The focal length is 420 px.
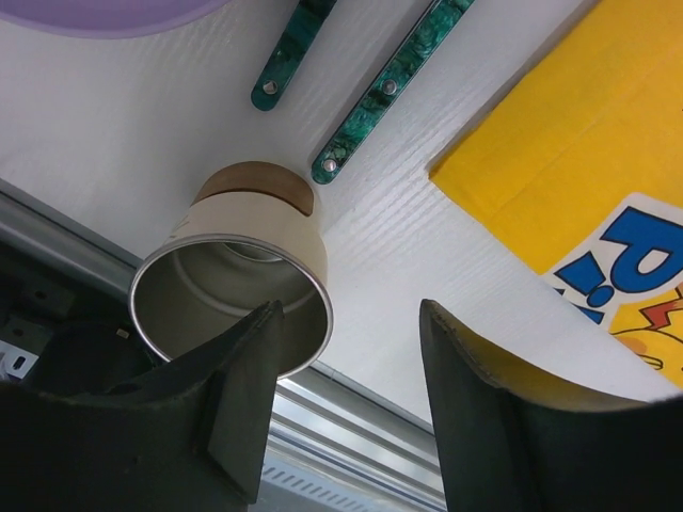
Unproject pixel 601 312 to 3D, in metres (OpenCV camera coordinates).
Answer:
(0.166, 0.036, 0.269)

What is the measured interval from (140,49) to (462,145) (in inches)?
5.96

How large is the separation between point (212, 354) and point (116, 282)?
18.6cm

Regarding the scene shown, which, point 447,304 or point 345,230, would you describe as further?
point 447,304

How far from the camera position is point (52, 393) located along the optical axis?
211 mm

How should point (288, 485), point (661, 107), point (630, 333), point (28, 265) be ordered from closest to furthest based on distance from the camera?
point (661, 107), point (28, 265), point (630, 333), point (288, 485)

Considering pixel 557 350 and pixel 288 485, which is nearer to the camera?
pixel 557 350

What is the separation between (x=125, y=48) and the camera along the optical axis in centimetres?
17.7

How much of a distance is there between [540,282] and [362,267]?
11.1 centimetres

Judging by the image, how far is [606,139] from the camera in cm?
20.2

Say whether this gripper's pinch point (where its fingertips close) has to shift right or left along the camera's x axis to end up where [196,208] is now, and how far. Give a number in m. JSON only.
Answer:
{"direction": "left", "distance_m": 0.062}

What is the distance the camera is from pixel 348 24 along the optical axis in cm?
17.2

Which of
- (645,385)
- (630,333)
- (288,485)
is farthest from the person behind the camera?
(288,485)

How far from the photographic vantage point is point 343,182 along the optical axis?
0.215m

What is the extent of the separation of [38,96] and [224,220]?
0.395ft

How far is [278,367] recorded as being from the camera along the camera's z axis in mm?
138

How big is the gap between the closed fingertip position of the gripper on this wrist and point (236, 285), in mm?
86

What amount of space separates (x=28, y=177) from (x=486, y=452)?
0.807 feet

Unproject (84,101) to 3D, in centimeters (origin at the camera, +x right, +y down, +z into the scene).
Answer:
(-12.1, -7.1, 19.0)

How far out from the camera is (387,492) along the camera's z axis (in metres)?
0.405

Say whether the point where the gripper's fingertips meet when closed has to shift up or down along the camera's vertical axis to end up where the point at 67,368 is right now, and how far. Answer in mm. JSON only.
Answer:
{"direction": "down", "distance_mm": 41}

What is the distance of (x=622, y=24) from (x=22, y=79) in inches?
10.28

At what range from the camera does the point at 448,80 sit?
0.612 ft

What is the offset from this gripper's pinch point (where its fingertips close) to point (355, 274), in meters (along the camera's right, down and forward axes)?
(0.004, -0.008, 0.101)

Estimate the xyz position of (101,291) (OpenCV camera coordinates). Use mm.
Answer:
(-148, 21, 250)

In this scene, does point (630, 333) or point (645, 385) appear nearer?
point (630, 333)

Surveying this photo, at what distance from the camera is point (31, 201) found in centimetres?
22.0
